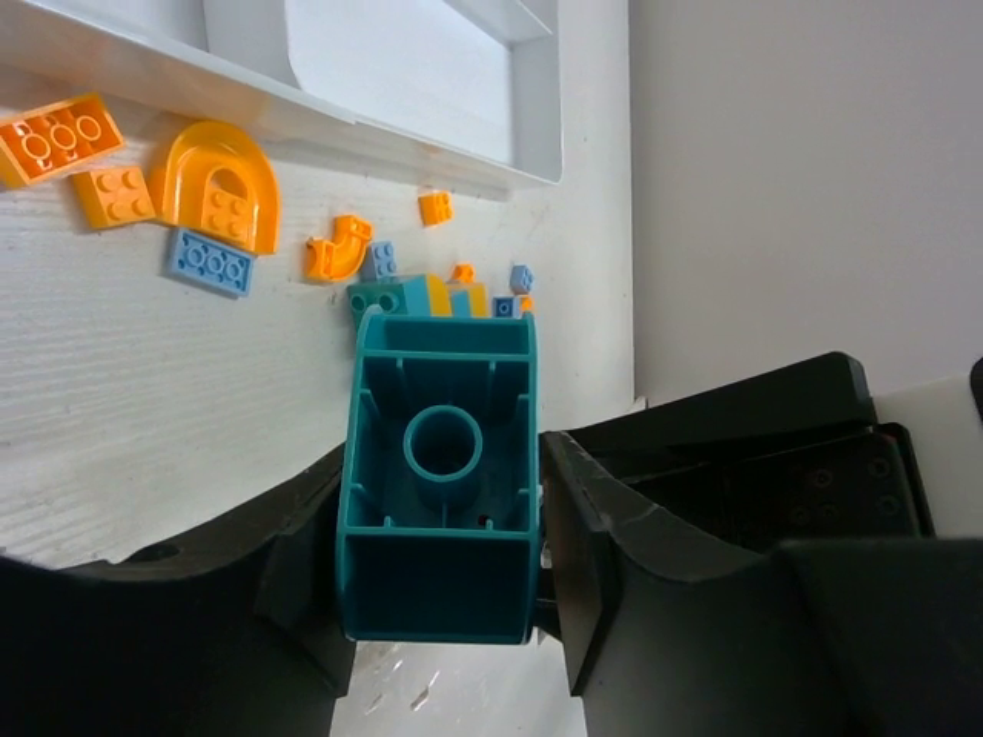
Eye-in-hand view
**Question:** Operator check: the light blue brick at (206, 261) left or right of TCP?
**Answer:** left

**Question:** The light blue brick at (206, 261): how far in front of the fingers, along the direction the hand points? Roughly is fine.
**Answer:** around 3 inches

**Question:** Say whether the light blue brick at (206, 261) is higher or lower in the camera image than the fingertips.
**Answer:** higher

